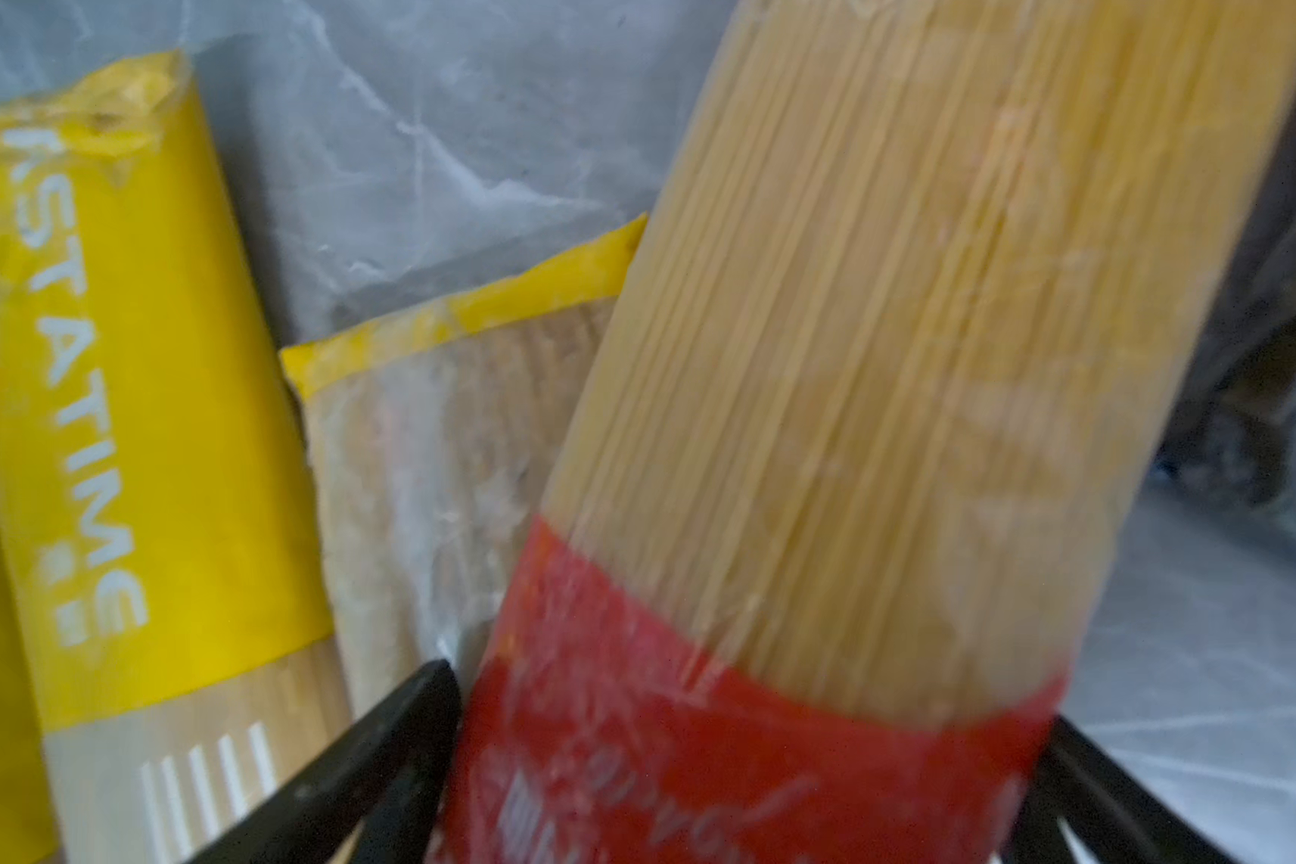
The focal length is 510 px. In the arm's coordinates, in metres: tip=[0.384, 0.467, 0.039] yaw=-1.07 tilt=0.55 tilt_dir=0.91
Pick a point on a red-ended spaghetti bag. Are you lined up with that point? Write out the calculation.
Red-ended spaghetti bag: at (893, 349)
Going straight down, the gripper lands at: (701, 684)
Gap right in the image ≈ 0.032 m
Gap up in the image ≈ 0.054 m
Image right, in the arm's axes = (cos(yaw), sin(yaw)) = (cos(-1.07), sin(-1.07)) = (0.480, -0.877)
Image up, in the arm's axes = (-sin(yaw), cos(yaw)) = (0.877, 0.480)
Move = gap right × image right + gap up × image up = 0.032 × (0.480, -0.877) + 0.054 × (0.877, 0.480) = (0.063, -0.002) m
Target = tip + move = (0.384, 0.467) + (0.063, -0.002) = (0.447, 0.465) m
Distance to move = √(0.063² + (-0.002)²) = 0.063 m
Lined up (within 0.02 m)? 0.063 ≥ 0.02, so no
